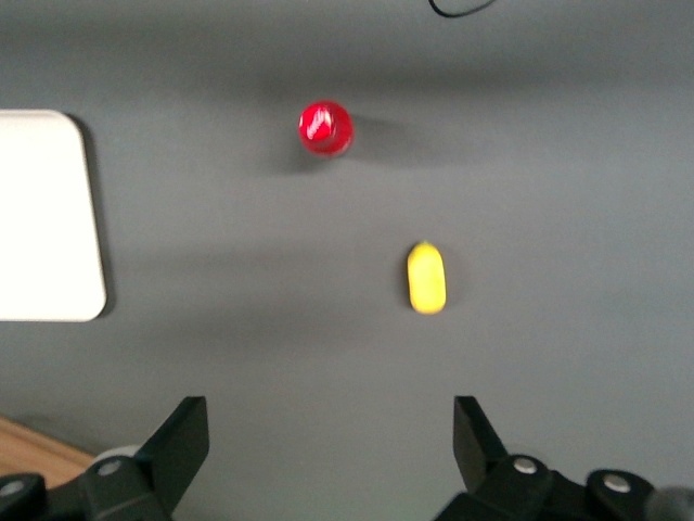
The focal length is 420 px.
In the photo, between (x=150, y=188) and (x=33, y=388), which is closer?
(x=150, y=188)

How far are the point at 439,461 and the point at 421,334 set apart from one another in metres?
0.203

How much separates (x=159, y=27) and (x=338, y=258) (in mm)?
336

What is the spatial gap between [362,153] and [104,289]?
14.91 inches

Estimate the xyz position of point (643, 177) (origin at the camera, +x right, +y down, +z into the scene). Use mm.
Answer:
(353, -101, 501)

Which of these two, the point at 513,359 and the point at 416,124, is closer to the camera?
the point at 416,124

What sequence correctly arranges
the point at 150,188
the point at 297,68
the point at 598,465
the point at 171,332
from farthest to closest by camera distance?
1. the point at 598,465
2. the point at 171,332
3. the point at 150,188
4. the point at 297,68

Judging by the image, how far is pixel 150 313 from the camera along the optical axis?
0.553m

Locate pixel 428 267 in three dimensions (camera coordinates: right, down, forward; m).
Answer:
(0.089, 0.007, 0.484)

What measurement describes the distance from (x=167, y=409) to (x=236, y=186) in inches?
13.17

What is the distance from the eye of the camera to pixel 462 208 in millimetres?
513

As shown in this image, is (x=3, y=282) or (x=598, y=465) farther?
(x=598, y=465)

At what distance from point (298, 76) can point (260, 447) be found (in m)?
0.502

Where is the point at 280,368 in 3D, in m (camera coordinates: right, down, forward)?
(-0.098, 0.146, 0.569)

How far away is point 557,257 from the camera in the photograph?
1.727 feet

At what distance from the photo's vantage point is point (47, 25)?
0.470 meters

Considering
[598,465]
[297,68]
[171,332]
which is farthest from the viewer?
[598,465]

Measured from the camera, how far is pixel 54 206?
1.703 feet

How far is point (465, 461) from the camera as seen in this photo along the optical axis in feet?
0.396

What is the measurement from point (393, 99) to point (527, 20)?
0.558 ft

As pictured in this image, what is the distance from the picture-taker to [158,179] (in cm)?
51.0

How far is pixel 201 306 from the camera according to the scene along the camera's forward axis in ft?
1.802

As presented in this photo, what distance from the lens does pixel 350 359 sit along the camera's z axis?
1.852 ft
